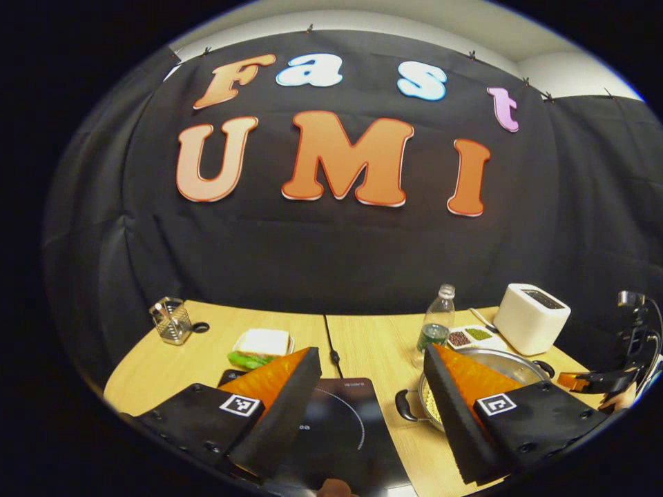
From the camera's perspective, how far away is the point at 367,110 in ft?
1.703

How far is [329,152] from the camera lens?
0.551 metres

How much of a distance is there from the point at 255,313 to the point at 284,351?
0.243 meters

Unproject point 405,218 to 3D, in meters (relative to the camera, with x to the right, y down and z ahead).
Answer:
(0.209, -0.098, 0.598)

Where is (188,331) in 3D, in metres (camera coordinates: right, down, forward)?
(-0.381, 0.237, 0.447)

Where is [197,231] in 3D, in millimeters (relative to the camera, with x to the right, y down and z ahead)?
(-433, -60, 610)

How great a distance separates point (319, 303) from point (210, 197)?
0.503 m

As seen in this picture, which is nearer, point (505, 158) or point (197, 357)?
point (197, 357)

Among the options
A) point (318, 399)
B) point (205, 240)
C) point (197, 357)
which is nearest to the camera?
point (318, 399)

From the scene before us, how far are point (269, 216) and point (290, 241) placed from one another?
0.101 meters

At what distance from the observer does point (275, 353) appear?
15.60 inches

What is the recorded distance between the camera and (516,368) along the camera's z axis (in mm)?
255

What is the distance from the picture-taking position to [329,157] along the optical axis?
0.554m

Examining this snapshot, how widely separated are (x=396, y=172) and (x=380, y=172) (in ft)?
0.143

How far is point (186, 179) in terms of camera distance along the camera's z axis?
56.3 centimetres

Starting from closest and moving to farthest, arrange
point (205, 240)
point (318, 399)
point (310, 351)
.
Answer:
point (310, 351), point (318, 399), point (205, 240)

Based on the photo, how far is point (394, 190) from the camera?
57.7 cm

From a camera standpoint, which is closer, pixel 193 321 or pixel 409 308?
pixel 193 321

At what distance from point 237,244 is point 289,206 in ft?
0.677

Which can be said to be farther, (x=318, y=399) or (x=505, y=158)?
(x=505, y=158)

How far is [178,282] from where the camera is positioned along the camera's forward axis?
2.197 feet

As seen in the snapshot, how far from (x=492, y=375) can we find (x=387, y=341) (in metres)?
0.477

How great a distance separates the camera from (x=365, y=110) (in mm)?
520
